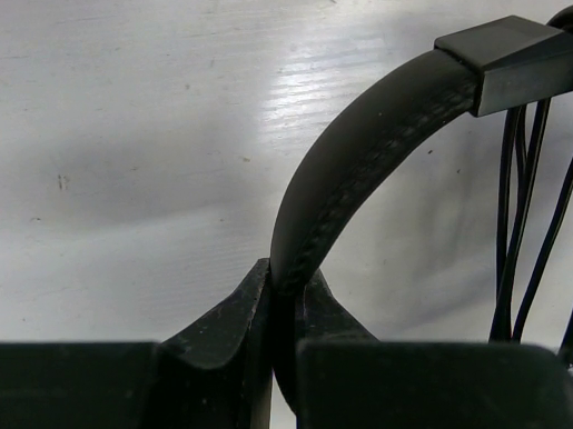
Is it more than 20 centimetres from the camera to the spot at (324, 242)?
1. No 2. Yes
1
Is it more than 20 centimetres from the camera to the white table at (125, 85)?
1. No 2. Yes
1
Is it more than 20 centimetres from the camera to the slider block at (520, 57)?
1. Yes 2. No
2
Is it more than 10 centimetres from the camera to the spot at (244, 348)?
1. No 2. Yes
1
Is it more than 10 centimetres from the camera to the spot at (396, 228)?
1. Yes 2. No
1
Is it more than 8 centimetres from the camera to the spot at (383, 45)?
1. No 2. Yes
2
